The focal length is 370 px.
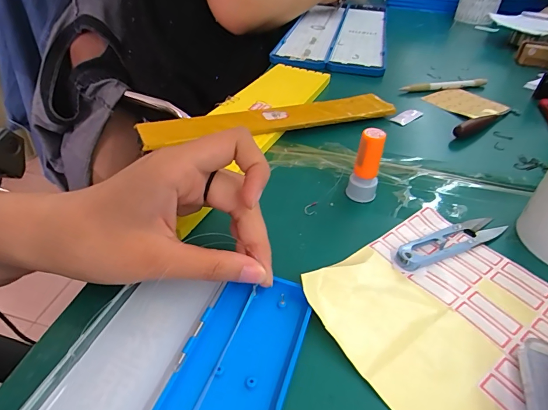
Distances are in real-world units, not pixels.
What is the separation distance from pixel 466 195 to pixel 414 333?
6.45 inches

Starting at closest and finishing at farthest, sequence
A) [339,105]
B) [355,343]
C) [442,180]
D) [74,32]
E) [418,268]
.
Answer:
[355,343]
[418,268]
[442,180]
[339,105]
[74,32]

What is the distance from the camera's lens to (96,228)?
19.5 cm

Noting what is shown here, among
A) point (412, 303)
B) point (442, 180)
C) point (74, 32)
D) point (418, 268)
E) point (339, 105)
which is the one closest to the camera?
point (412, 303)

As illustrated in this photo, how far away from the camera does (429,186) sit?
0.332 metres

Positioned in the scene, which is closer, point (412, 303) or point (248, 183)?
point (248, 183)

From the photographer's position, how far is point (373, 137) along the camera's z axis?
281mm

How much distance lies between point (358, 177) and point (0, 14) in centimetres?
97.2

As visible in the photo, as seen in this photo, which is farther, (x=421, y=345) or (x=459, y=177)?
(x=459, y=177)

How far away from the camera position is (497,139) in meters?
0.407

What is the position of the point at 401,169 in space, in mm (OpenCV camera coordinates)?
(121, -34, 346)

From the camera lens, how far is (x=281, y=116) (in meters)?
0.399

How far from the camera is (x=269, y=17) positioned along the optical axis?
2.330 ft

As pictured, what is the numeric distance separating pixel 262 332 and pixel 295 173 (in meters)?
0.171

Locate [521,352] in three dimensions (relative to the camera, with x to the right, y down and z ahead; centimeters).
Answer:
(13.9, 8.3, 20.6)

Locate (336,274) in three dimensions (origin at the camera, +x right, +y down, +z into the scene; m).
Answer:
(0.041, 0.045, 0.238)

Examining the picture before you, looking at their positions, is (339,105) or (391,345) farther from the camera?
(339,105)

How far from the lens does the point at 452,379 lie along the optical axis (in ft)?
0.634

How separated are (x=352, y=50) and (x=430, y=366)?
653mm

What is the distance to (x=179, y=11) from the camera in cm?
72.7

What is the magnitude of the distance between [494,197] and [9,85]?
1.083 m

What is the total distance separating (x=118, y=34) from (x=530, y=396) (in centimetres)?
92.6

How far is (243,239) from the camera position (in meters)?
0.223
